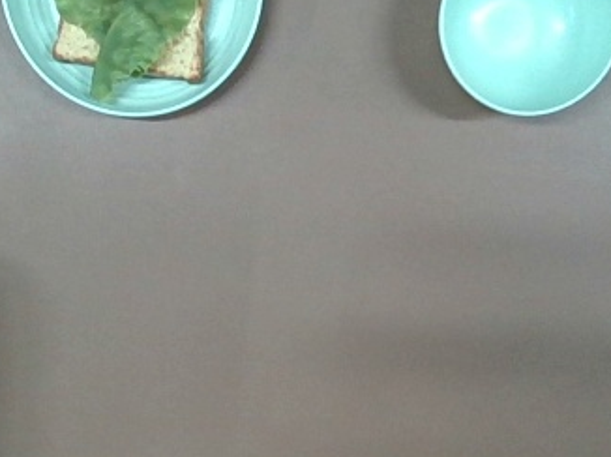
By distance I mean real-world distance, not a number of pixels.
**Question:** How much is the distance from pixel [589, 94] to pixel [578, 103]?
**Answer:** Around 0.5 inches

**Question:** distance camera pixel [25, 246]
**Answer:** Around 23.7 inches

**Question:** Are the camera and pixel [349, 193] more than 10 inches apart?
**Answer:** Yes

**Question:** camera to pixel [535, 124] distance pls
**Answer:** Around 23.7 inches

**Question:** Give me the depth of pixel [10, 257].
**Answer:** Around 23.7 inches

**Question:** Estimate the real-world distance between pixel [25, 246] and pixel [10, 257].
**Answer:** Around 0.6 inches

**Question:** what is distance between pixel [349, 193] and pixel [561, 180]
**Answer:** Around 6.9 inches

